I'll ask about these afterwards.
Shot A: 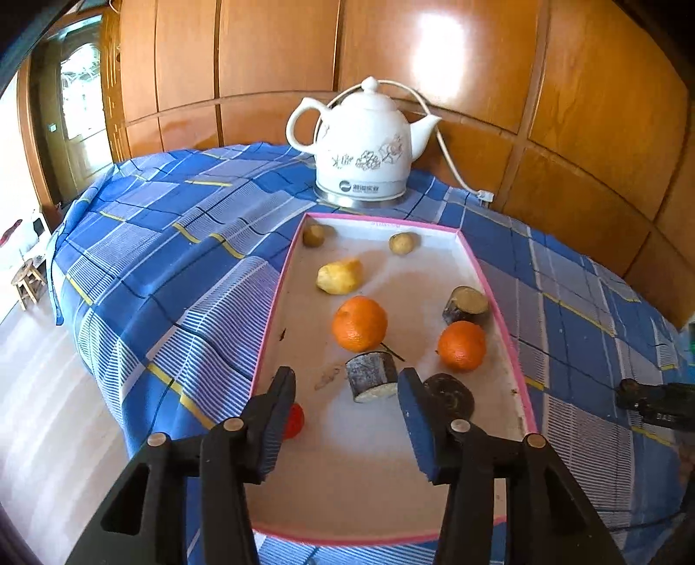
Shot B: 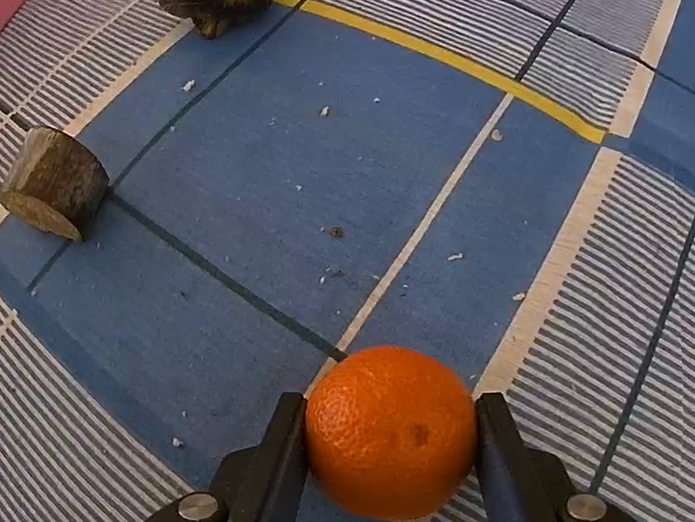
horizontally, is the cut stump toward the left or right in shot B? Left.
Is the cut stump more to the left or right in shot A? Right.
